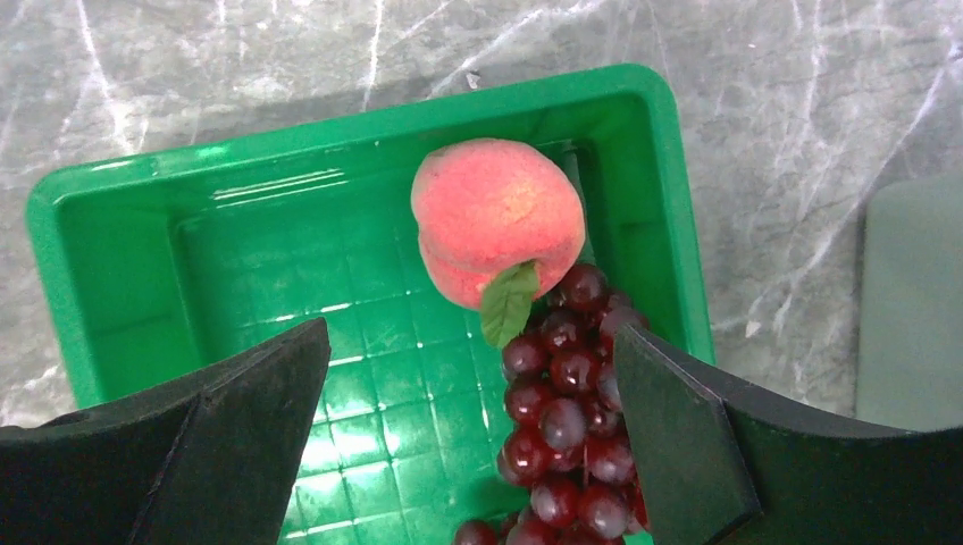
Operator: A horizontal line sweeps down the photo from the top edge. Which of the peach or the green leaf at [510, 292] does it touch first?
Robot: the peach
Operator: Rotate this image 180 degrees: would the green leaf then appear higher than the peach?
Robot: yes
